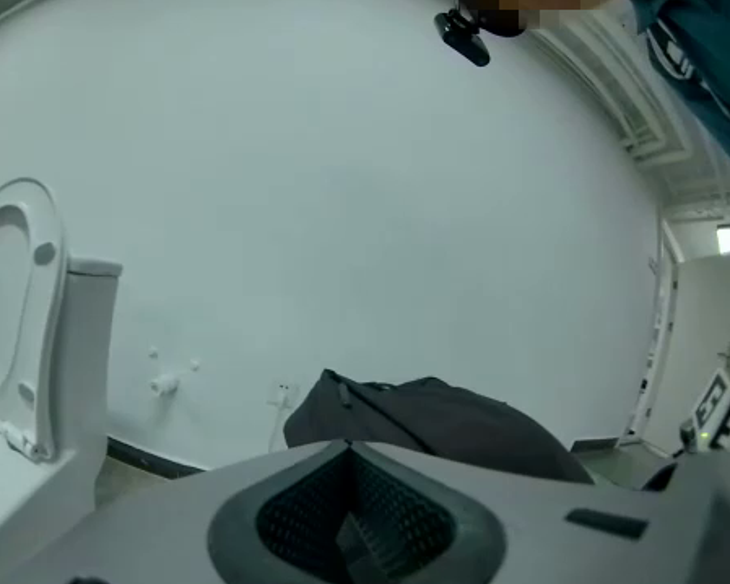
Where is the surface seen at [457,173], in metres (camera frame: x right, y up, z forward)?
(0.345, 0.445, 0.865)

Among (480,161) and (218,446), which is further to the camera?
(480,161)

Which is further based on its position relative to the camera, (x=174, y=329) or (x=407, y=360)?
(x=407, y=360)

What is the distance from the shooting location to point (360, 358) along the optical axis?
752 mm

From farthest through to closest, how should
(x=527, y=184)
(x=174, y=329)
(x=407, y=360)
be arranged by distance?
(x=527, y=184) → (x=407, y=360) → (x=174, y=329)

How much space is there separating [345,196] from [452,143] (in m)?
0.487

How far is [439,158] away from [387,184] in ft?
0.800

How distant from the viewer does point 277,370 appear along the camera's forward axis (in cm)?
68.3

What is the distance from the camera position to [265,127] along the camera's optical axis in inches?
27.58

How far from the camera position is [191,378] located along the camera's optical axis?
609 mm

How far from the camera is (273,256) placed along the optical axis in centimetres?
69.9

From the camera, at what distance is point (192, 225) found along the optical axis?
25.11 inches

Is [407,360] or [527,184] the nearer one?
[407,360]

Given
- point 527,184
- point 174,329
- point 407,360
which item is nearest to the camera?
point 174,329

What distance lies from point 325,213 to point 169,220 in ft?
1.594

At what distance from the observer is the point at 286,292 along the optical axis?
2.312 ft

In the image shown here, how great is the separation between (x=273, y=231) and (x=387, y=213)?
14.23 inches

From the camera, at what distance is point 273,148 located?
708 mm

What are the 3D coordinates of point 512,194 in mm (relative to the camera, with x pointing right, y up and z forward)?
(613, 414, 932)

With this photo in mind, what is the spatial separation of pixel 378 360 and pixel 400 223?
0.451 meters

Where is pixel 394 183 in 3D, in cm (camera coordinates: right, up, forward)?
(10.0, 36.5, 80.1)

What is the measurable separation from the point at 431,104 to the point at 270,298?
93.7 centimetres

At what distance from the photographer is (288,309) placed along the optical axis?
703 mm
